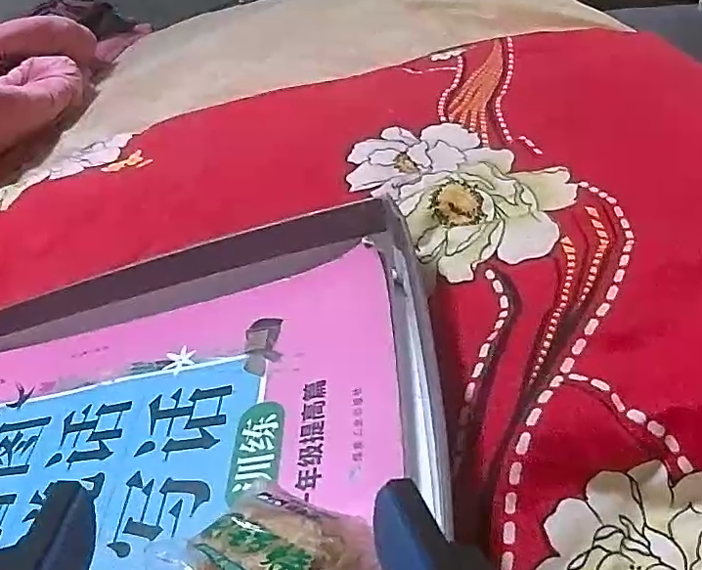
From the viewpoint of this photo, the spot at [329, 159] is 16.4 inches away.
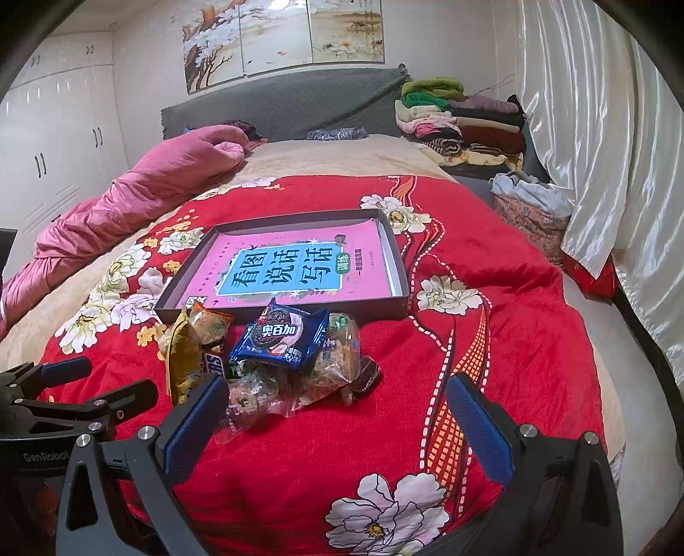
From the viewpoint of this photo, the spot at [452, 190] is 23.1 inches away.
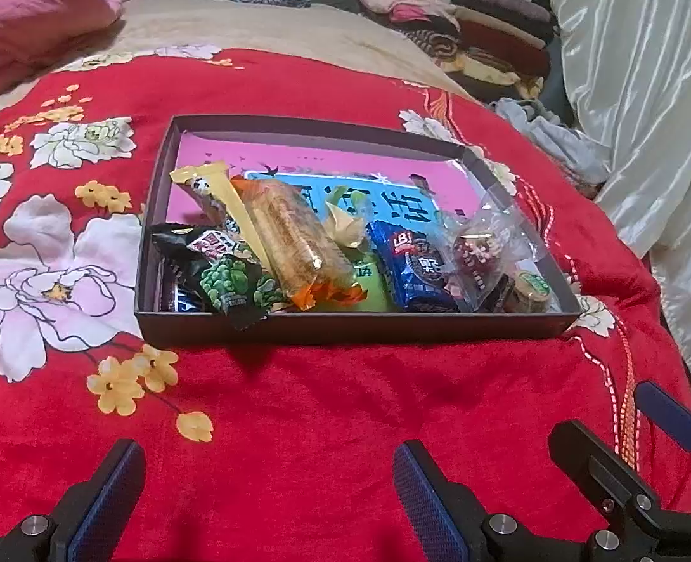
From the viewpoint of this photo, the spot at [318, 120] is 13.8 inches away.
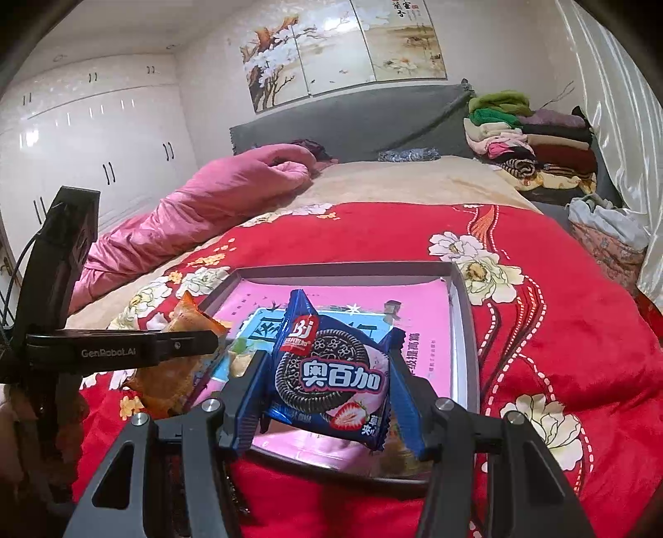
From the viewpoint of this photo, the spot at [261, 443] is 6.4 inches away.
